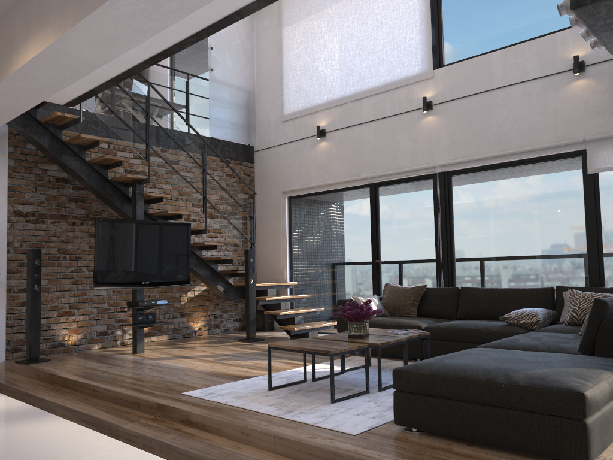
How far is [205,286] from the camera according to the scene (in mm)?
7773

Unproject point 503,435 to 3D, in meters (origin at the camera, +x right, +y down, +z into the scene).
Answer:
(0.93, 0.94, 2.52)

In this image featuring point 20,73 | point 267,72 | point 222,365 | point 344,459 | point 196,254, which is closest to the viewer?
point 344,459

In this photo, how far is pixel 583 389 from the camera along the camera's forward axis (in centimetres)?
235

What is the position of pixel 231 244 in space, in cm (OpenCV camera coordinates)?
(-115, 9, 819)

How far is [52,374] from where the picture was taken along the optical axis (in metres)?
4.94

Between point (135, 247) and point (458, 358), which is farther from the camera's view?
point (135, 247)

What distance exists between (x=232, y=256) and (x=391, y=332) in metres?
4.19

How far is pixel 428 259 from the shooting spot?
256 inches

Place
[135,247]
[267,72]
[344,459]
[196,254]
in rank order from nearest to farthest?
[344,459]
[135,247]
[196,254]
[267,72]

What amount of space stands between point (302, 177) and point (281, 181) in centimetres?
46

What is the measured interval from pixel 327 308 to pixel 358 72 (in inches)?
130

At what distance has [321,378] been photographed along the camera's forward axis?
4.35 metres

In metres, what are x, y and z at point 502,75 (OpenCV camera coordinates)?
(2.17, -1.80, 5.87)

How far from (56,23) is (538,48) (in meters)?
4.74

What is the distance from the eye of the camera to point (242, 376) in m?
4.59

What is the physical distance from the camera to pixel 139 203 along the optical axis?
6.19 meters

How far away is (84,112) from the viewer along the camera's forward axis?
6596mm

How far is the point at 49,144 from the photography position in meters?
5.81

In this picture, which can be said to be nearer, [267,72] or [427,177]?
[427,177]

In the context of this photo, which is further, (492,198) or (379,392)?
(492,198)

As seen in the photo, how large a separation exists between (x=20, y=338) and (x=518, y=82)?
6142 mm

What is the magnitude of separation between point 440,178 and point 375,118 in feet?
4.24
